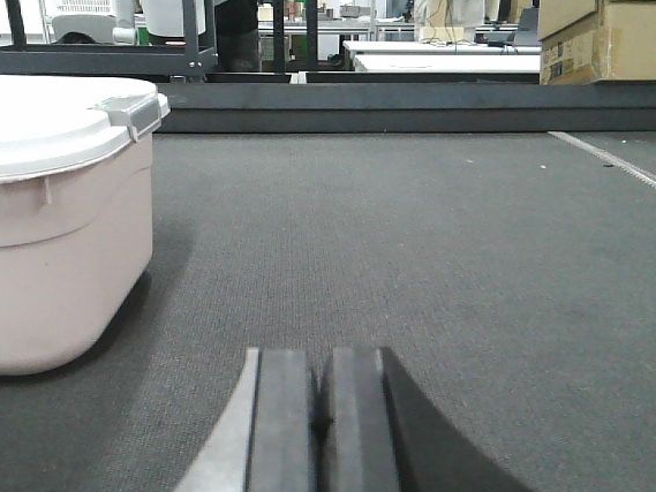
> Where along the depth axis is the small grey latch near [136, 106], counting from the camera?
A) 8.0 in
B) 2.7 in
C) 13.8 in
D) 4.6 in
C
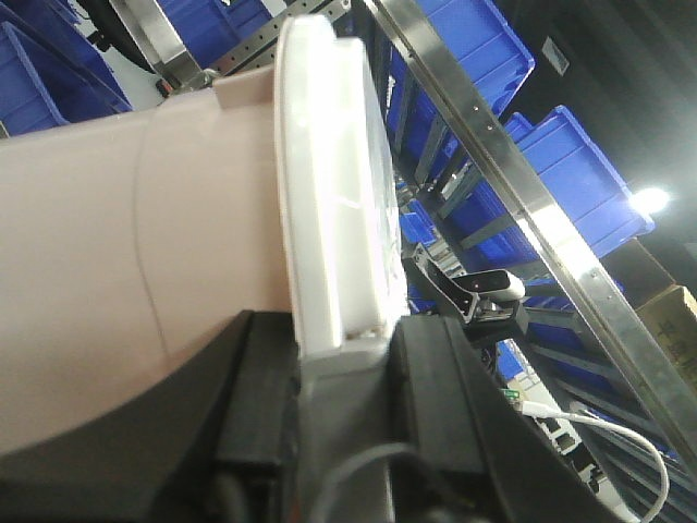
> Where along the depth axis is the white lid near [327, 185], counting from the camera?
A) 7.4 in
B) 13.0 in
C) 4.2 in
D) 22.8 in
C
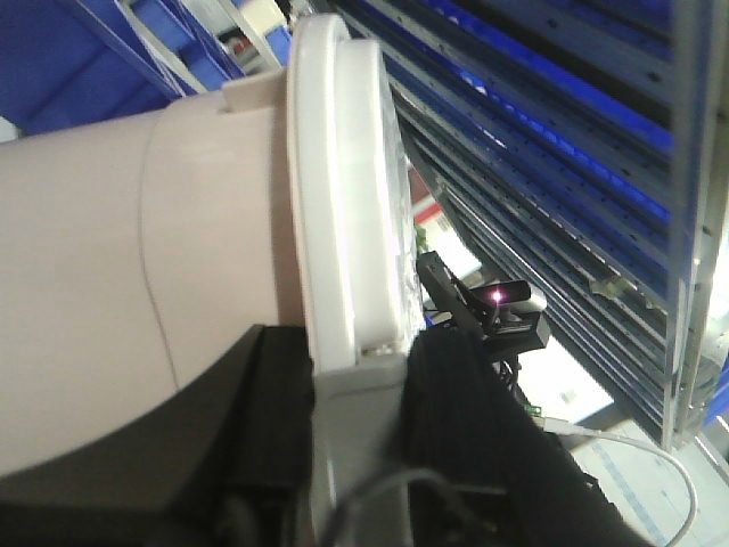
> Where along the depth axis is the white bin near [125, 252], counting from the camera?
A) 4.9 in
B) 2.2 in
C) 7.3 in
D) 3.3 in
A
